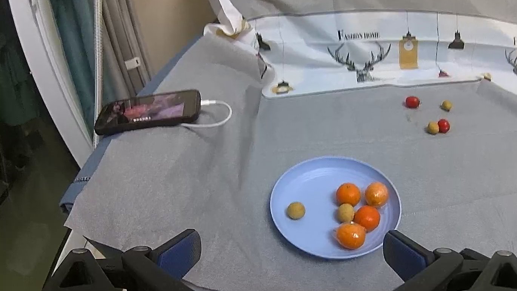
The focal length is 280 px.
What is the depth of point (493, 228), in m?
0.370
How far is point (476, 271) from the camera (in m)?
0.078
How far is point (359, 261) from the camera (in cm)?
36.2
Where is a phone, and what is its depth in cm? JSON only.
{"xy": [166, 108], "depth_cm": 36.4}
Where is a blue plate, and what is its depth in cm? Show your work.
Position in the image: (313, 182)
Edges: (269, 202), (400, 213)
Size in the image = √((400 - 269)² + (213 - 202)²) = 131 px
True size ≈ 19.6 cm
Distance from the camera = focal length · true size / size in the image = 280 · 19.6 / 131 = 41.9 cm
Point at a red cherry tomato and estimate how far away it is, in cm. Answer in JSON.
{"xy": [443, 123], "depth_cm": 55.0}
